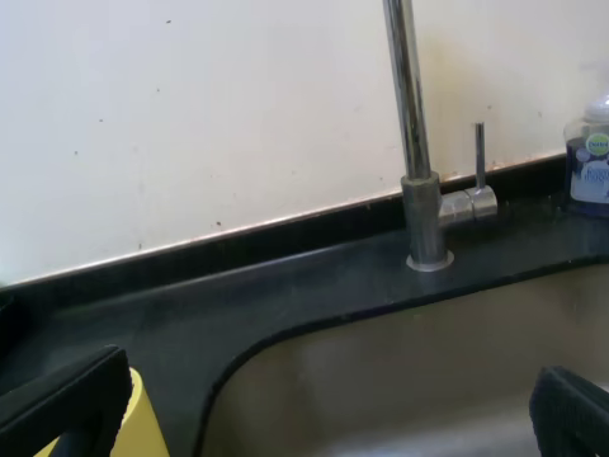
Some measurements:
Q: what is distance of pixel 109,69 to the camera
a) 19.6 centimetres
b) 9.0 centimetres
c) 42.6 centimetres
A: c
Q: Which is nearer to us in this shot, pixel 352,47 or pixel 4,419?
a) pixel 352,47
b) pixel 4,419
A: b
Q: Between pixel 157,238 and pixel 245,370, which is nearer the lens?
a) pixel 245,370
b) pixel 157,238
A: a
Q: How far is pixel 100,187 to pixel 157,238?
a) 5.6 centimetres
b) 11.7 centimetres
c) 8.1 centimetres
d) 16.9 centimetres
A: c
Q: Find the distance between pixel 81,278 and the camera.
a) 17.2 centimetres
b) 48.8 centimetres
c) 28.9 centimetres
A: b
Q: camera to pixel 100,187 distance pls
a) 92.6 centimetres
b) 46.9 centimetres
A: b
